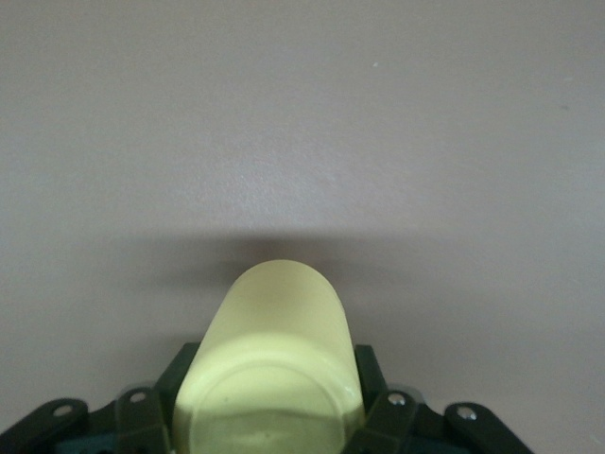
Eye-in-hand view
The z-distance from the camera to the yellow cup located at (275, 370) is 11cm.
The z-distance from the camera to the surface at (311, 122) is 21cm.
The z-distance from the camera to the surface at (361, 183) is 21cm.
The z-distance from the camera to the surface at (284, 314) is 13cm.
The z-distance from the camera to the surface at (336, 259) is 21cm.
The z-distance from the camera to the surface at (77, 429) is 10cm.
